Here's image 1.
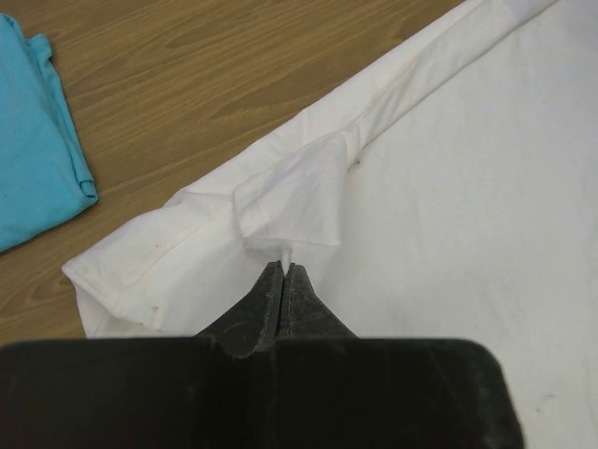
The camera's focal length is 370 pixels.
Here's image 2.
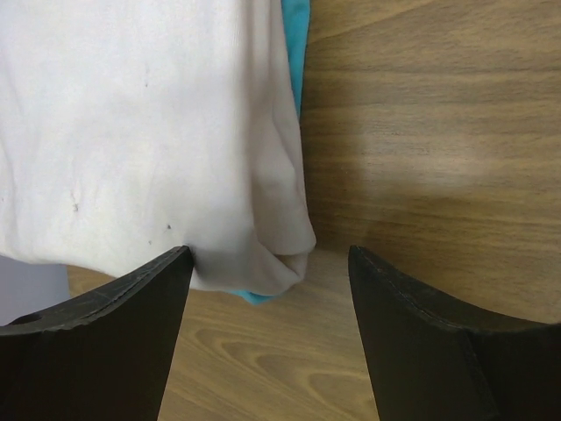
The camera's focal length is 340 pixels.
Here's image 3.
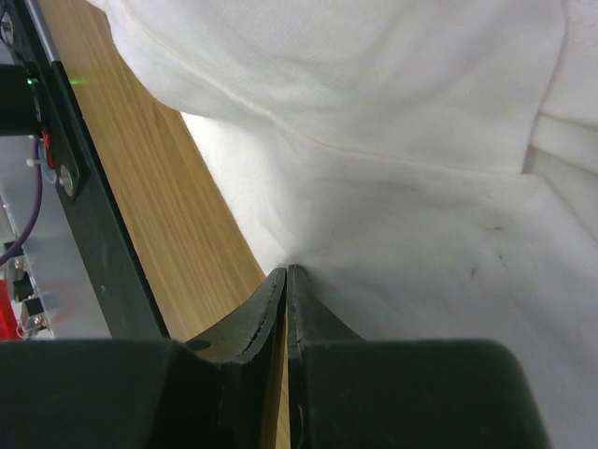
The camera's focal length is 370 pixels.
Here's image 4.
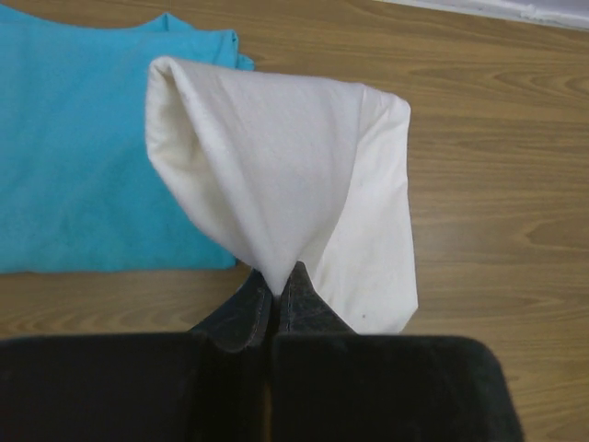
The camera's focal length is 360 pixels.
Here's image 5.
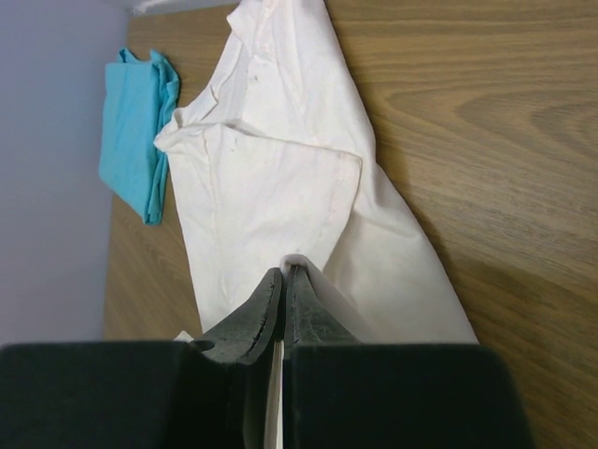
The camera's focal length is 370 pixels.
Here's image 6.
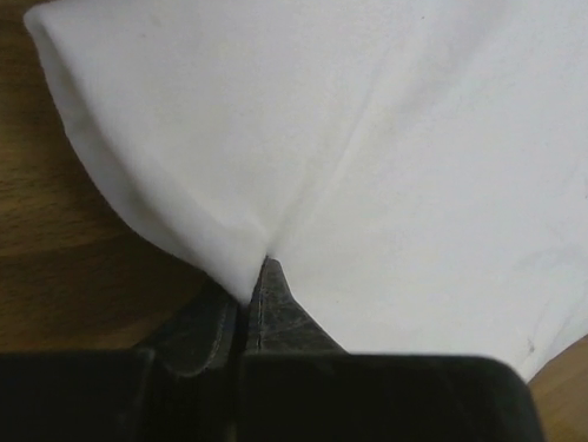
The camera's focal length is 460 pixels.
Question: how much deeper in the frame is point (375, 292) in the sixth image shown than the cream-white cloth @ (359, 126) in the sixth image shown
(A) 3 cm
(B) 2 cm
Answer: (A)

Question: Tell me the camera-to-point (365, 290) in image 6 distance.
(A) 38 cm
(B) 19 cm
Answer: (B)

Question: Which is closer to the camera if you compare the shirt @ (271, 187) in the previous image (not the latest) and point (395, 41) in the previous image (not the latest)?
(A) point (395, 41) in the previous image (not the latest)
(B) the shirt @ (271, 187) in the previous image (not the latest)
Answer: (A)

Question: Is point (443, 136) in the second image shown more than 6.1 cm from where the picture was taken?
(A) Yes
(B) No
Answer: (A)

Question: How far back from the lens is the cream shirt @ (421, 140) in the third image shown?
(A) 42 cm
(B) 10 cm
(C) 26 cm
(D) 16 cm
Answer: (B)

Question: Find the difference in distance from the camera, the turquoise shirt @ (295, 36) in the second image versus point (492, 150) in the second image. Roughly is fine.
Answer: 3 cm

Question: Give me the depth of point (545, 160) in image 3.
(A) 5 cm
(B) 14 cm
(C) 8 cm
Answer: (C)

